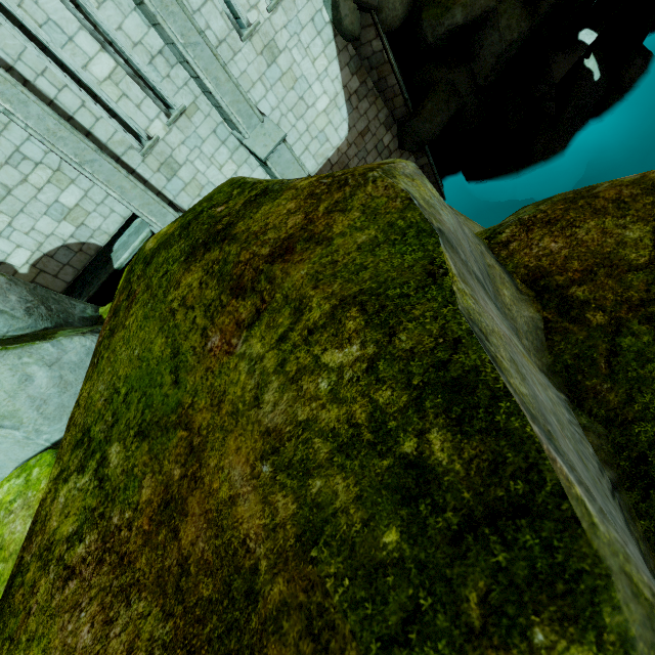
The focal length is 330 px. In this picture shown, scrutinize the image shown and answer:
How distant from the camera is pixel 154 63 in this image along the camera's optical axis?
6730 mm

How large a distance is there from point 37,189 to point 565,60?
1466cm

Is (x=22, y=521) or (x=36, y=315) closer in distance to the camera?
(x=22, y=521)

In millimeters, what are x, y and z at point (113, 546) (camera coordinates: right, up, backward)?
(-905, -922, -1382)

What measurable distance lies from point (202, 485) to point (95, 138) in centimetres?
831

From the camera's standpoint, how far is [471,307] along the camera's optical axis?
1.13 meters

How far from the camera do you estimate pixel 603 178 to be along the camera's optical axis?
12.6m

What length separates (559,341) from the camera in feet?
6.12

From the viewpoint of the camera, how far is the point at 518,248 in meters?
2.28

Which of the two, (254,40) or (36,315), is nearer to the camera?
(36,315)

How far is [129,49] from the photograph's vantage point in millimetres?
6402

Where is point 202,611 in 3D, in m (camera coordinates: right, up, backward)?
(-0.39, -0.89, -1.03)

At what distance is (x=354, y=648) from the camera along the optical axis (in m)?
0.75

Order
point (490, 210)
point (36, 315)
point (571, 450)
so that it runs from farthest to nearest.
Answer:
point (490, 210) → point (36, 315) → point (571, 450)

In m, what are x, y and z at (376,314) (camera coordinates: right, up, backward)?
(0.17, 0.04, -1.13)

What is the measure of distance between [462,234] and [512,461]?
1300 mm

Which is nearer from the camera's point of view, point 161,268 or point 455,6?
point 161,268

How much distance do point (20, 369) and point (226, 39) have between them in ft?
25.4

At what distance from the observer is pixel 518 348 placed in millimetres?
1286

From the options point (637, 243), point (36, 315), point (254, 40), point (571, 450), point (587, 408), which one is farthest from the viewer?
point (254, 40)

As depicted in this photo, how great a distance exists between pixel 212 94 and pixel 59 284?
6.10 m

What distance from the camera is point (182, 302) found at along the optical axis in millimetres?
1834

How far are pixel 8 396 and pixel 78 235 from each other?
17.4 ft
